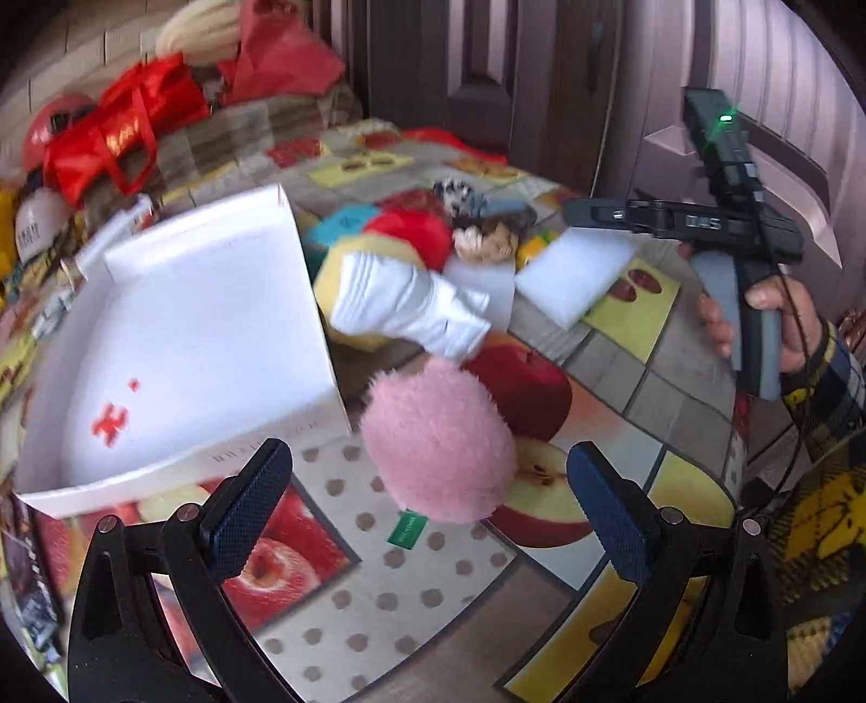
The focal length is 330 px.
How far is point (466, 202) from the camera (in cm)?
27.0
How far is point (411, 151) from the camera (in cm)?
51.3
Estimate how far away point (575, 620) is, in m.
0.105
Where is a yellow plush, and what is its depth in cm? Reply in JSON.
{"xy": [326, 286], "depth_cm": 17.9}
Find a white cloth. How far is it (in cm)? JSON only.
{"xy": [386, 296], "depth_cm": 15.7}
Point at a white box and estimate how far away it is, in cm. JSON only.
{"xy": [196, 328], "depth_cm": 21.4}
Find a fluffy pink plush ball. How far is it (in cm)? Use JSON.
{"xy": [440, 445], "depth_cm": 12.6}
